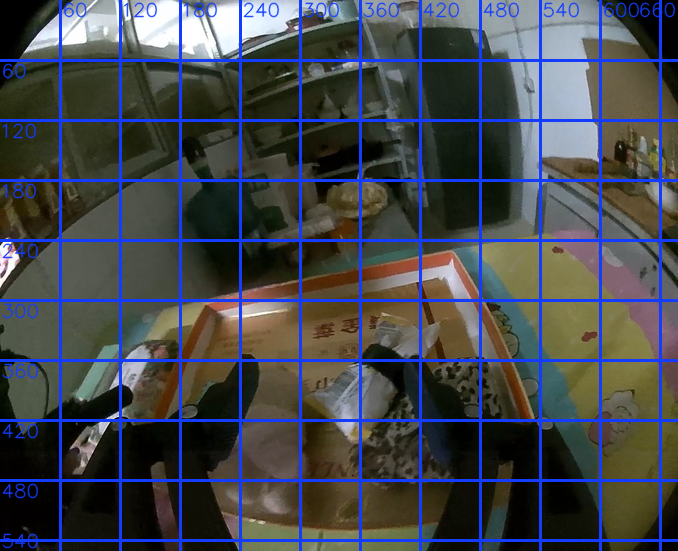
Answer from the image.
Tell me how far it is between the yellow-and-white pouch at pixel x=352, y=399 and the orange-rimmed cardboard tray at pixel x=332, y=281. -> roughly 14.6 cm
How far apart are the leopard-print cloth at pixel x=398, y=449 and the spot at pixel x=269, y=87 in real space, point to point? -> roughly 193.4 cm
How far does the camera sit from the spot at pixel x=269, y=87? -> roughly 132.7 cm
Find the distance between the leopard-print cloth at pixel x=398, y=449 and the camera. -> roughly 13.2 cm
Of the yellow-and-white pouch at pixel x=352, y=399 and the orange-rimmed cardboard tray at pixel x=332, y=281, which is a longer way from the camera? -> the orange-rimmed cardboard tray
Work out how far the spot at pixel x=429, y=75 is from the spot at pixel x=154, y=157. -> roughly 152.9 cm
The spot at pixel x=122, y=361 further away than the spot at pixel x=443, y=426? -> yes
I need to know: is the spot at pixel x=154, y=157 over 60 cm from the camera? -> yes
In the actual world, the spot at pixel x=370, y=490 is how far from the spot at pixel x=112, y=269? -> roughly 74.4 cm
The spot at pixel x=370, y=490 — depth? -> roughly 13.2 cm
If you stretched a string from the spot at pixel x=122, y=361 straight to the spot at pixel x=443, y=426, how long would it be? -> roughly 33.4 cm
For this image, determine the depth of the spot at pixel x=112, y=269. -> roughly 50.8 cm
